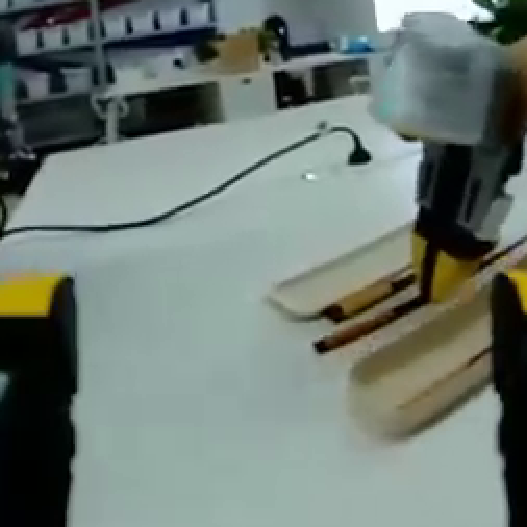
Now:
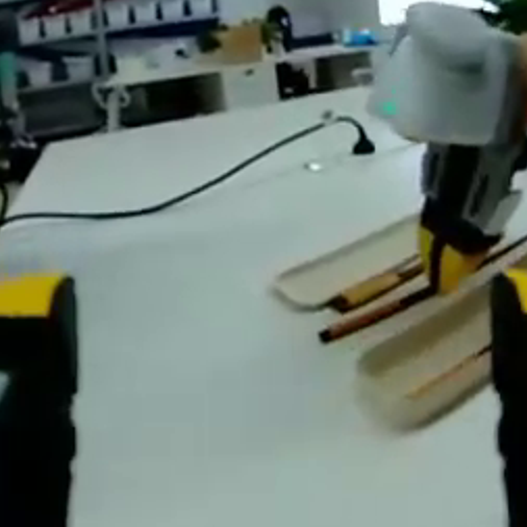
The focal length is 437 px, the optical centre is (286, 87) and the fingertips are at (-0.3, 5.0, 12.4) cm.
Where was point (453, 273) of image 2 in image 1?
[446, 281]
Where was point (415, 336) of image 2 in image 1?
[409, 344]
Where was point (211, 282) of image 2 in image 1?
[208, 292]
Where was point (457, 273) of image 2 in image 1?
[452, 280]
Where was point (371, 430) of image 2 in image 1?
[365, 438]
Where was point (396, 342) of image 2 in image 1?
[391, 350]
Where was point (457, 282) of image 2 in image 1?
[451, 289]
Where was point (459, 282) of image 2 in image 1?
[454, 288]
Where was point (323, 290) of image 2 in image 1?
[319, 299]
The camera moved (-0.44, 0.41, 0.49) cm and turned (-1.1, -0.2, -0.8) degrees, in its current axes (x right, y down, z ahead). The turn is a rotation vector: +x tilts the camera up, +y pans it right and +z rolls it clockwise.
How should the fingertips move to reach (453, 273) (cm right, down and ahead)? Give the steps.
Same point in image 1: (446, 281)
Lens distortion: too large to triangulate
Estimated depth ≈ 26.5 cm
Right of the camera ≈ 11.4 cm
Down from the camera ≈ 12.8 cm
From the fingertips = (right, down, depth) - fingertips = (11.4, 12.8, 26.5) - (-0.3, 5.0, 12.4) = (11.7, 7.8, 14.1) cm
Would the fingertips close on that exact spot? no
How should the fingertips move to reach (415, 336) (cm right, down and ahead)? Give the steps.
Same point in image 1: (409, 344)
Lens distortion: too large to triangulate
Estimated depth ≈ 22.2 cm
Right of the camera ≈ 7.7 cm
Down from the camera ≈ 14.9 cm
From the fingertips = (right, down, depth) - fingertips = (7.7, 14.9, 22.2) - (-0.3, 5.0, 12.4) = (8.0, 9.9, 9.8) cm
Would the fingertips close on that exact spot? no
